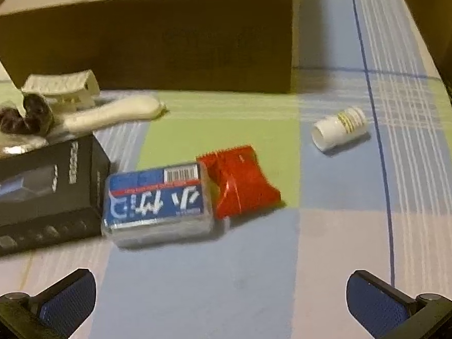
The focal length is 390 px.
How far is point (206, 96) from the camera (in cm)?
37.8
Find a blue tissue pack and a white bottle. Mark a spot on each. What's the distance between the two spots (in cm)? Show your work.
Blue tissue pack: pixel (161, 206), depth ≈ 28.0 cm
White bottle: pixel (340, 128), depth ≈ 31.4 cm
Offset in the image plane ≈ 15.8 cm
Depth offset = 31.4 − 28.0 = 3.4 cm
Straight-line distance = √(offset in the image plane² + depth offset²) = √(15.8² + 3.4²) = 16.2 cm
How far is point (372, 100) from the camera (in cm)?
35.6
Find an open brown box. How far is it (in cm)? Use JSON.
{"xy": [146, 46], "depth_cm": 33.9}
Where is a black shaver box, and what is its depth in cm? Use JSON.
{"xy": [37, 196], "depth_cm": 27.9}
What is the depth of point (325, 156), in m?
0.33
